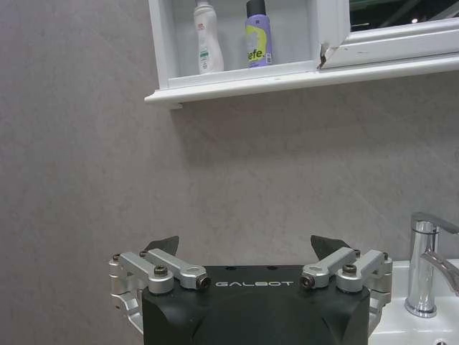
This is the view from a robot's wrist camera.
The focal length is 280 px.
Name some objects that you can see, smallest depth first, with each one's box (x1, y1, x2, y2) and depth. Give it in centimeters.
1. silver faucet: [404, 212, 459, 318]; 48.1 cm
2. purple bottle: [245, 0, 273, 68]; 48.7 cm
3. white wall cabinet: [146, 0, 459, 108]; 49.1 cm
4. white bottle: [194, 0, 224, 74]; 50.1 cm
5. white sink: [369, 262, 459, 345]; 50.2 cm

